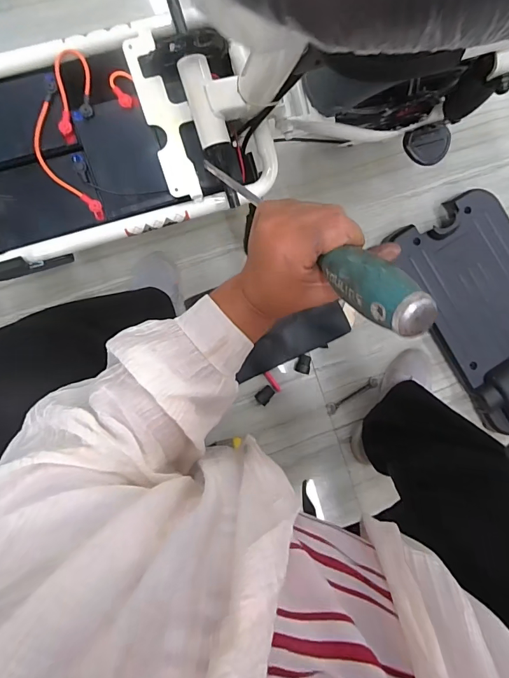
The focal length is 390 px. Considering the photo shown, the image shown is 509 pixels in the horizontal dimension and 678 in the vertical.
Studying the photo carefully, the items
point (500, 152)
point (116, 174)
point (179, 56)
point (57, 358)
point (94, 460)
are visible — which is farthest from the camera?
point (500, 152)

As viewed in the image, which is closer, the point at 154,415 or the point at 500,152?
the point at 154,415

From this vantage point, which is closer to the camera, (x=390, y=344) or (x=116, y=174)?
(x=116, y=174)

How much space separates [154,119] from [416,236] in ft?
1.772

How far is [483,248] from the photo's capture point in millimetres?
764

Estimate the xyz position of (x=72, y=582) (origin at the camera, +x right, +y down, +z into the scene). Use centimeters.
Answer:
(-7.8, 10.3, 18.9)

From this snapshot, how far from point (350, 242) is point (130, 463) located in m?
0.216

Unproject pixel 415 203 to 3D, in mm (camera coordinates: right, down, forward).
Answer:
(354, -299, 817)

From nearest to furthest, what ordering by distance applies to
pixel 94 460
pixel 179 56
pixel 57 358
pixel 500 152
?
pixel 94 460
pixel 57 358
pixel 179 56
pixel 500 152

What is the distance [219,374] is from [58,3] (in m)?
0.972

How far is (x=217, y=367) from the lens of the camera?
12.42 inches

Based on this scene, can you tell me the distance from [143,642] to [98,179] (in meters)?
0.522

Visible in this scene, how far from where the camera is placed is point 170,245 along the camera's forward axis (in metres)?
0.801

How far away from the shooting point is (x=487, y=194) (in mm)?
776

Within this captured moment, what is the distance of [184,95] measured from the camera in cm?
50.2

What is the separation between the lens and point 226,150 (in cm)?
51.5

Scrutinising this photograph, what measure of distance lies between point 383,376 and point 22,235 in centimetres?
68.7

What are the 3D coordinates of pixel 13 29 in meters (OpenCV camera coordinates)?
(-0.511, -0.656, 0.791)

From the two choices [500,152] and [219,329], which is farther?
[500,152]

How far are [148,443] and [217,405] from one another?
0.059 metres

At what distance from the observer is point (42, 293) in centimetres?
78.4

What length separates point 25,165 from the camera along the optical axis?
51.4 cm

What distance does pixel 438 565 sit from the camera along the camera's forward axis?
31.5cm
